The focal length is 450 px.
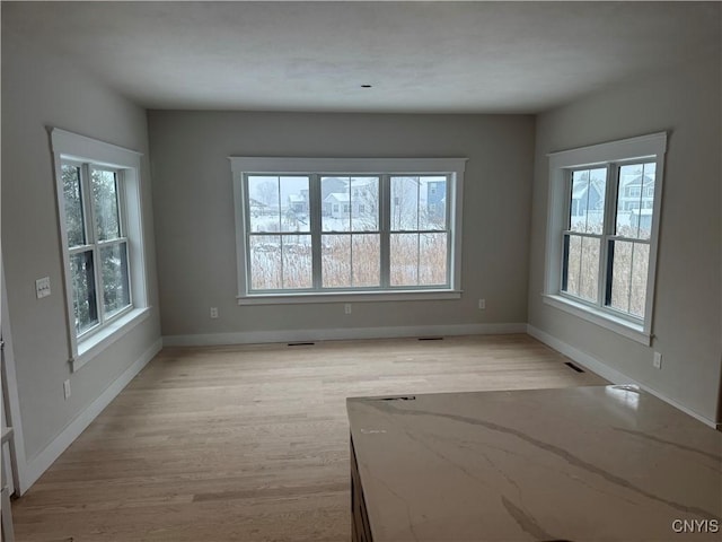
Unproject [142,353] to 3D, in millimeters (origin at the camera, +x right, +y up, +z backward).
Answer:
(-2140, -813, -4449)

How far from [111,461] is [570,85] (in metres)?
4.38

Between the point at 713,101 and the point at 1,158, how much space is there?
4.24 metres

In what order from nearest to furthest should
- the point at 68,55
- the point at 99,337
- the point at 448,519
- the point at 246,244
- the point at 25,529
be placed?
the point at 448,519 → the point at 25,529 → the point at 68,55 → the point at 99,337 → the point at 246,244

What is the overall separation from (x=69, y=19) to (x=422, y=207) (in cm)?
374

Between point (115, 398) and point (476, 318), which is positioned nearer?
point (115, 398)

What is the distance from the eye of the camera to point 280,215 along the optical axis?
5.11 m

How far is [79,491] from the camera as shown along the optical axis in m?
2.52

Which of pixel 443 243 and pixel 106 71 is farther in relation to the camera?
pixel 443 243

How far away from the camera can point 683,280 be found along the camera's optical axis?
10.6 feet

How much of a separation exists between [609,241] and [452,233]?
1.68 meters

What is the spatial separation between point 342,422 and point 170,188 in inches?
124

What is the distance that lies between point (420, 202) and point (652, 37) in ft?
9.41

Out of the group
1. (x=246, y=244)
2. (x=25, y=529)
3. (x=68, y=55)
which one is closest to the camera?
(x=25, y=529)

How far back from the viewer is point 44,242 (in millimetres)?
2771

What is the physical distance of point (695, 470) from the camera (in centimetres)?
112

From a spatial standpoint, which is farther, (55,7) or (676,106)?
(676,106)

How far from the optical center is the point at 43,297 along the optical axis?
9.07 feet

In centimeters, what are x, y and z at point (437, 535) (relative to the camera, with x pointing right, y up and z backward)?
(15, -53, -91)

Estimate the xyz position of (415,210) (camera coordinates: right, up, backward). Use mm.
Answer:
(639, 705, -5301)

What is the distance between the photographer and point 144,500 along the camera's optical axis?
2.42 metres

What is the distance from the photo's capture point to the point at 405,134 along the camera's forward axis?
16.6 ft

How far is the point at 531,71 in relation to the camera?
337 cm
